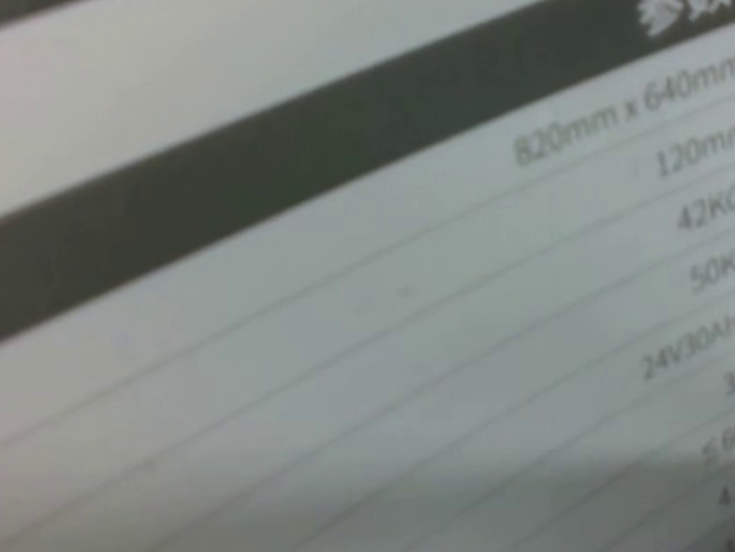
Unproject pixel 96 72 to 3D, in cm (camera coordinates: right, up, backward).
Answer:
(-1.9, 1.4, -8.0)

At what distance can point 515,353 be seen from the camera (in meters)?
0.097

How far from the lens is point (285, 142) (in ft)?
0.281

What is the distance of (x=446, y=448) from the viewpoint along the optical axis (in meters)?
0.095

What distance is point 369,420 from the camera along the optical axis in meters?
0.092

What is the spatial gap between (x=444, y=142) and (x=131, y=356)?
3.0cm

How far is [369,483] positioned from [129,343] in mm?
24

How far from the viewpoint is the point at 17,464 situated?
0.081 meters

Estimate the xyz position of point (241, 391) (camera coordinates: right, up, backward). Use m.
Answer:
(-0.010, -0.009, -0.087)

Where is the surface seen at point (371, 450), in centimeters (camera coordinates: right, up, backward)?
(0.0, -1.5, -9.2)

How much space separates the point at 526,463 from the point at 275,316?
0.028m

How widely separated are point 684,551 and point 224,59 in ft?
0.216

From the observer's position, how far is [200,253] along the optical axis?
0.084m

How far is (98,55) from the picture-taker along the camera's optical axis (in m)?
0.080

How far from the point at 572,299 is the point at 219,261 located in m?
0.033

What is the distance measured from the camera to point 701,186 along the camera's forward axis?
0.340ft

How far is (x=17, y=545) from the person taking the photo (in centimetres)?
8.2
